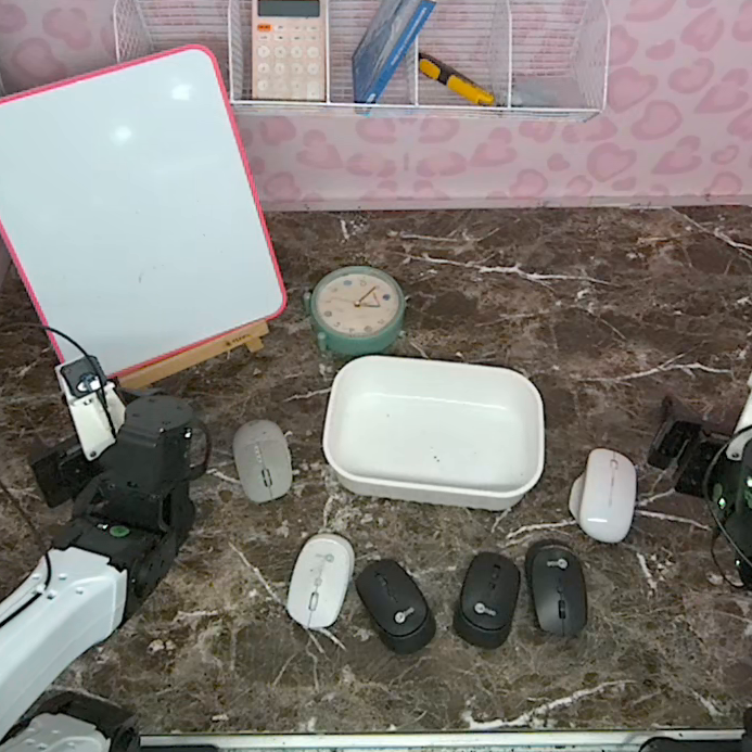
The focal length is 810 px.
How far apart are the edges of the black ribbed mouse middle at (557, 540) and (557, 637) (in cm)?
9.8
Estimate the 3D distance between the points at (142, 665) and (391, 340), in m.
0.471
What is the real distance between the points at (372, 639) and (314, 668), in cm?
6.5
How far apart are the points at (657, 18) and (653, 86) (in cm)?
10.9
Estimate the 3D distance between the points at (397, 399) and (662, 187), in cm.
56.0
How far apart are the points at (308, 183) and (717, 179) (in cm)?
62.7
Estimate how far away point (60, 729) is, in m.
0.633
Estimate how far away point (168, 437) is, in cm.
66.9
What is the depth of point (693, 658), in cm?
82.4
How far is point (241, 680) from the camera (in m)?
0.813
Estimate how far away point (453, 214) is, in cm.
122.3
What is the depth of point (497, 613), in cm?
82.5
